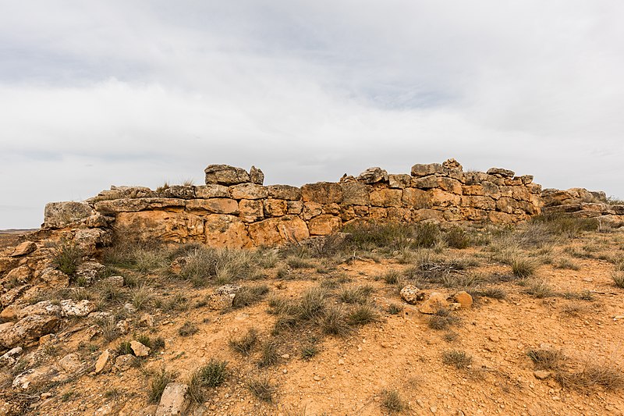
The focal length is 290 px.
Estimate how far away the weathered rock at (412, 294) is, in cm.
409.4
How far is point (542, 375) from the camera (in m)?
2.594
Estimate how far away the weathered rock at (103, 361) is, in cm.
303.5
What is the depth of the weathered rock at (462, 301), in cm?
388.9
